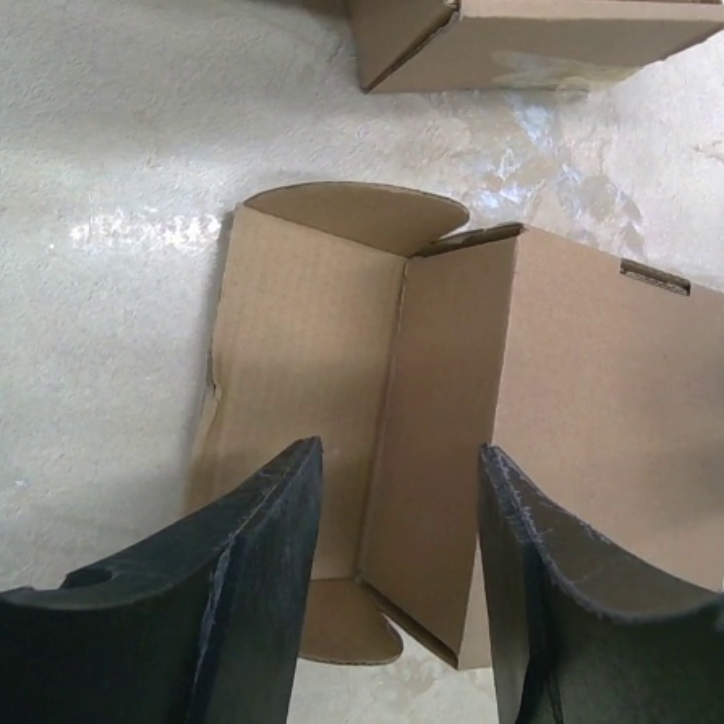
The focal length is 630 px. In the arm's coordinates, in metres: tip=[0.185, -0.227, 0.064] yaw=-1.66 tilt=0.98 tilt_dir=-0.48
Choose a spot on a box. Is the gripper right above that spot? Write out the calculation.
Box: at (585, 417)
Spot straight below the gripper: (318, 440)
Offset right in the picture ≈ 0.052 m
Offset up in the picture ≈ 0.009 m
Picture right, in the arm's axes = (cos(yaw), sin(yaw)) = (cos(-1.66), sin(-1.66)) = (-0.089, -0.996)
Picture up, in the arm's axes = (-sin(yaw), cos(yaw)) = (0.996, -0.089)
Move = offset right × picture right + offset up × picture up = 0.052 × (-0.089, -0.996) + 0.009 × (0.996, -0.089) = (0.004, -0.053) m
Goal = tip + move = (0.185, -0.227) + (0.004, -0.053) = (0.189, -0.280) m
Length of the move = √(0.004² + (-0.053)²) = 0.053 m
Lined up (within 0.02 m)? 0.053 ≥ 0.02, so no
